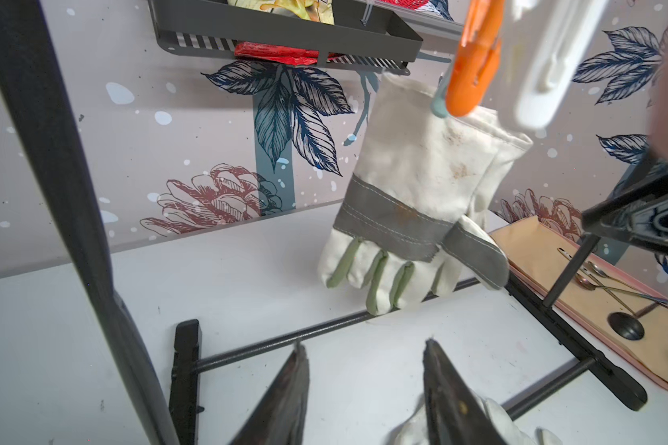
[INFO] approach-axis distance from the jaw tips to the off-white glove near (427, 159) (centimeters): 16.6
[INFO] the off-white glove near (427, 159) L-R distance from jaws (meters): right by 0.057
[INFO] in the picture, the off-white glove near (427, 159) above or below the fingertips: above
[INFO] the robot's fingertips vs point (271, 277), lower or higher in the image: lower
